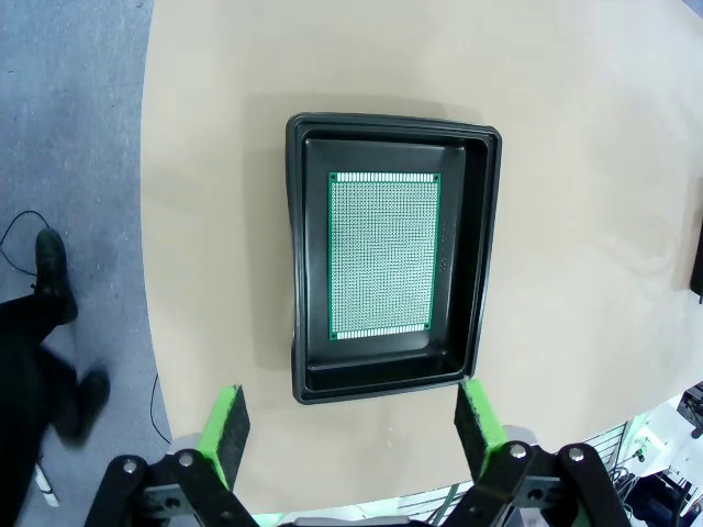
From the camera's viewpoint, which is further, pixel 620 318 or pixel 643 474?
pixel 643 474

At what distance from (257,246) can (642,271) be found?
404mm

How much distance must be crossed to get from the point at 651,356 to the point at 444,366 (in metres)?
0.36

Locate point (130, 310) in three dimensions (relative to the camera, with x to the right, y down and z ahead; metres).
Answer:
(-0.677, 0.125, 1.078)

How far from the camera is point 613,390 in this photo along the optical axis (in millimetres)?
411

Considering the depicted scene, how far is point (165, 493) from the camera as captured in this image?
8.2 cm

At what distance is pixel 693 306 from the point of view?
0.43 metres

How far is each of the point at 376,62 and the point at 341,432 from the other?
283mm

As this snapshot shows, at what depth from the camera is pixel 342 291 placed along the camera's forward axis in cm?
27.2

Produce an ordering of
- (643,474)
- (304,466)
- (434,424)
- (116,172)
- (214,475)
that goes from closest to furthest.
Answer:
(214,475) → (304,466) → (434,424) → (643,474) → (116,172)

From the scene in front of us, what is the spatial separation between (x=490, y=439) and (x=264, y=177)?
199 mm

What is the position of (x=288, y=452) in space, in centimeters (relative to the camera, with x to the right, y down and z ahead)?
(-5.3, 15.4, 30.6)

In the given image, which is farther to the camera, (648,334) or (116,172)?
(116,172)

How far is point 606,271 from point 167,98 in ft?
1.34

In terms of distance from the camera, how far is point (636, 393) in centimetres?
43.6

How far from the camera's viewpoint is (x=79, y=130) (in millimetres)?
885

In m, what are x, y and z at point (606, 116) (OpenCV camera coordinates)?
(0.235, -0.141, 0.294)

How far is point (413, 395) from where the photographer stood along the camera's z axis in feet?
1.05

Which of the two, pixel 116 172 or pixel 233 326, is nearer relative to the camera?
pixel 233 326

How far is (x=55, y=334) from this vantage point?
102.7 centimetres

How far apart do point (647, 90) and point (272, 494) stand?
0.55 metres

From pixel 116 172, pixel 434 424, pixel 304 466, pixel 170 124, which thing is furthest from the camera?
pixel 116 172

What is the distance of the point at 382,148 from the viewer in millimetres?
249
